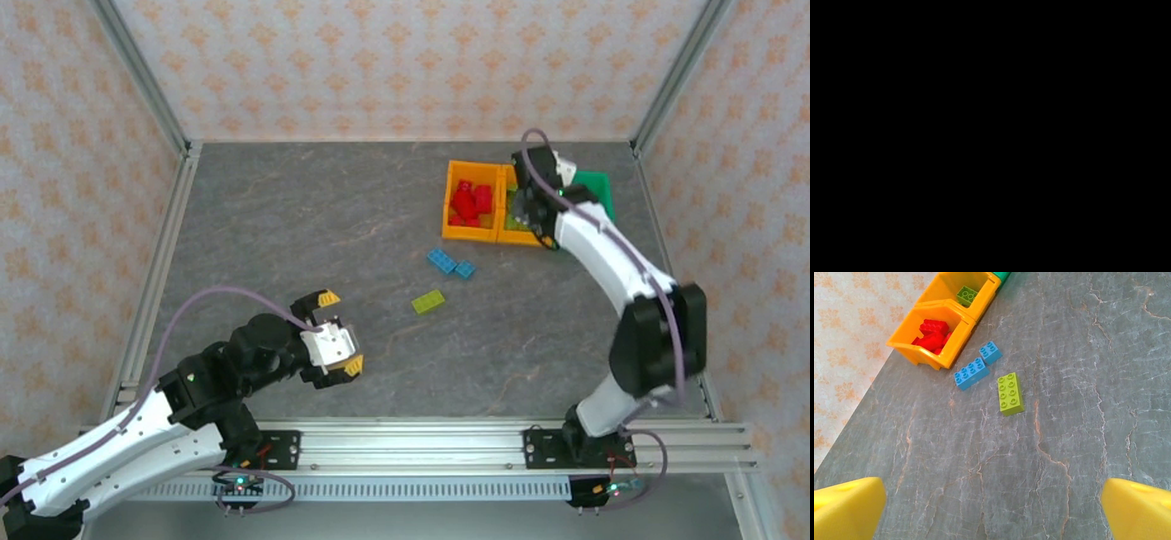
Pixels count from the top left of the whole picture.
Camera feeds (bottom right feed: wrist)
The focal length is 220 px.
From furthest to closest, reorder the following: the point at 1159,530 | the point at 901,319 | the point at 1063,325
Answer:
1. the point at 901,319
2. the point at 1063,325
3. the point at 1159,530

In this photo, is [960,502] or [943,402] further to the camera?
[943,402]

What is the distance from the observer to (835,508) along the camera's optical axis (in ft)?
0.215

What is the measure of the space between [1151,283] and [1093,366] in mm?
161

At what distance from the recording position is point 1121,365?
0.951 ft

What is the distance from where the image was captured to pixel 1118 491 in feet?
0.272

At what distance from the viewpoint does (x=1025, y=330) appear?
413mm

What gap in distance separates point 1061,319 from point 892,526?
446mm

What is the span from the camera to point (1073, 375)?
0.318m

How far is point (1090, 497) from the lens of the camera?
236mm

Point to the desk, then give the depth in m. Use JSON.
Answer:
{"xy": [1082, 383], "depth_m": 0.305}

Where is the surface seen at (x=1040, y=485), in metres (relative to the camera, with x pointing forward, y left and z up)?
(0.267, -0.062, -0.097)

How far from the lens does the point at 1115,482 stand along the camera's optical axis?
8.5 centimetres

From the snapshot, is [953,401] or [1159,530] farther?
[953,401]

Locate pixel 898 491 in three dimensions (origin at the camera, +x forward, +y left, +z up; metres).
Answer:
(0.376, 0.158, -0.147)

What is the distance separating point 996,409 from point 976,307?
0.245m

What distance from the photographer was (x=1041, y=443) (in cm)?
29.3

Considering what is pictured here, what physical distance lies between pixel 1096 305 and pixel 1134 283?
0.198 ft
